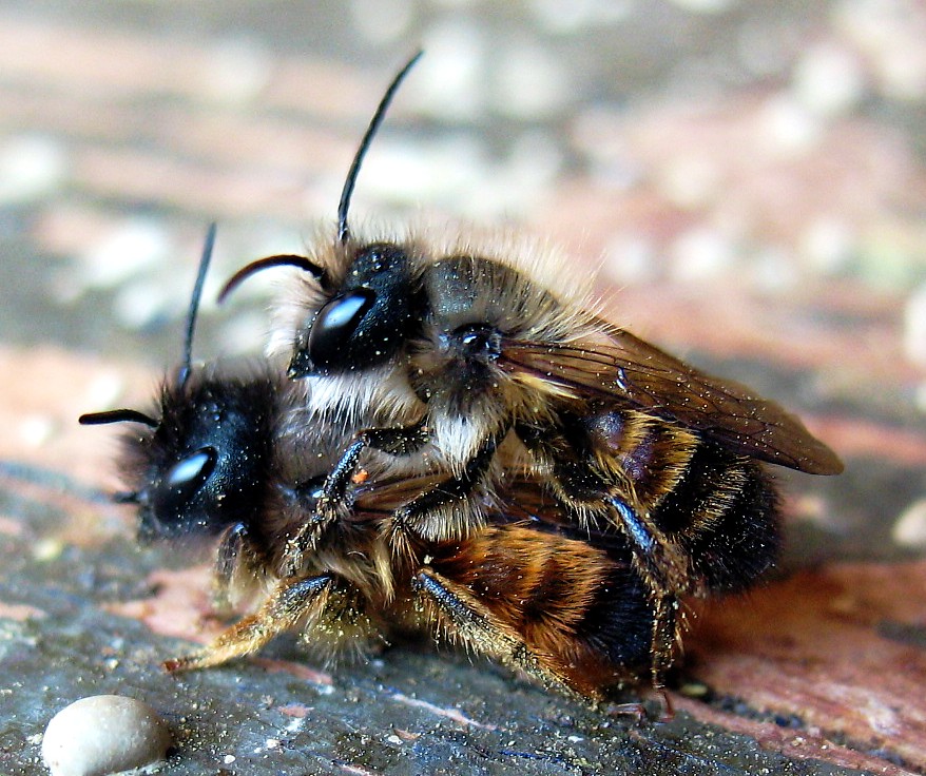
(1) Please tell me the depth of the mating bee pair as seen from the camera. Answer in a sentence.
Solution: The camera is 3.0 cm from the mating bee pair.
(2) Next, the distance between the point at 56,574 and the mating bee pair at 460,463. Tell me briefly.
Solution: Roughly 0.9 cm in a straight line.
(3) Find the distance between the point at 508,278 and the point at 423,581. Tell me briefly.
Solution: 0.6 cm
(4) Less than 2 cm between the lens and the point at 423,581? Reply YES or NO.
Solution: NO
